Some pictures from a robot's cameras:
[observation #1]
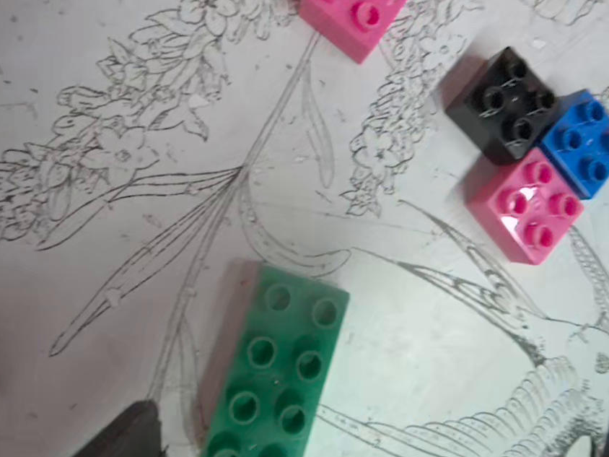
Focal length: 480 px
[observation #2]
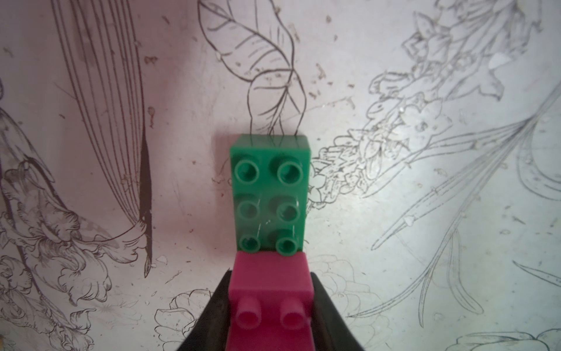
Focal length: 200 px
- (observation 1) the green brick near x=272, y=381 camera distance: 17.3 centimetres
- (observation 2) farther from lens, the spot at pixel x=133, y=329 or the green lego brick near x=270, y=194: The spot at pixel x=133, y=329
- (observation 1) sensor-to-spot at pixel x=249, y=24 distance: 18.8 centimetres
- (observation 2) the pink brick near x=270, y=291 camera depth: 7.4 centimetres
